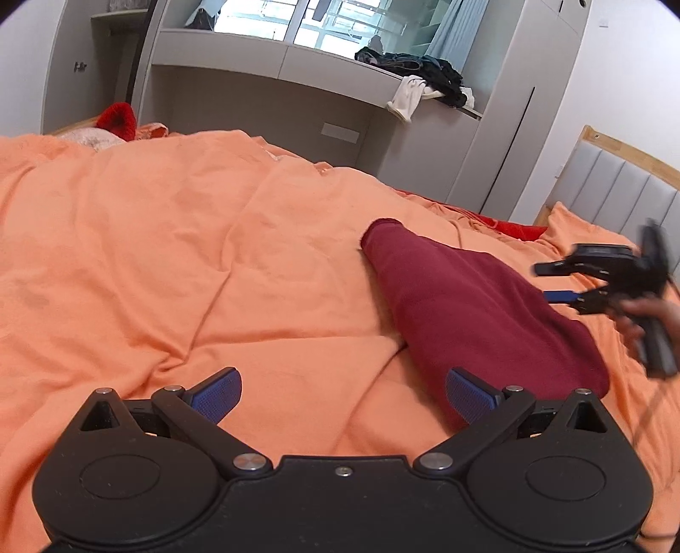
<question>Pick the farther one: the spot at 457,501 or the spot at 551,283. Return JSON.</question>
<answer>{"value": "spot at 551,283"}</answer>
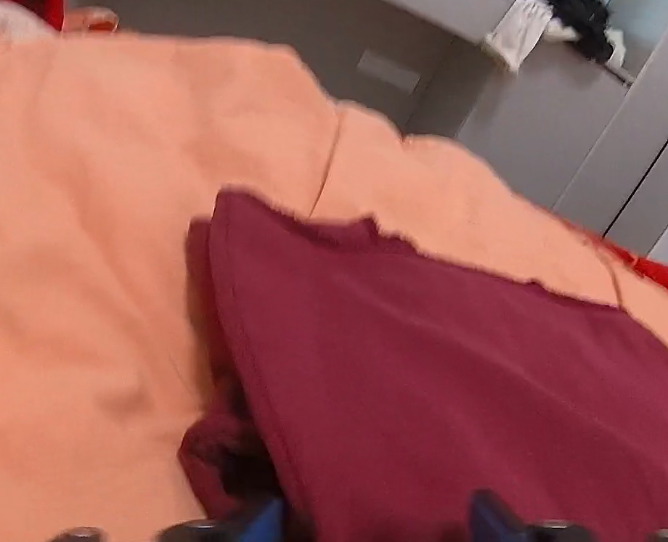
<question>Pick the farther one: the spot at 595,165 or the spot at 9,11. Return JSON.</question>
<answer>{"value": "spot at 595,165"}</answer>
